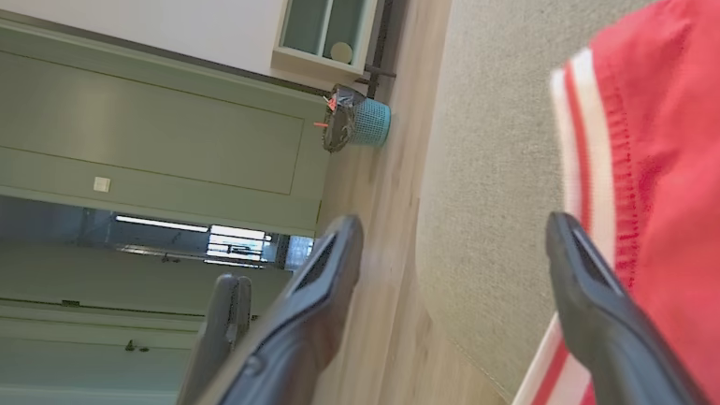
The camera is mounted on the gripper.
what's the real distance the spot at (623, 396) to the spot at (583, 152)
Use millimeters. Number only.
97
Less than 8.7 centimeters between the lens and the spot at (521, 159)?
No
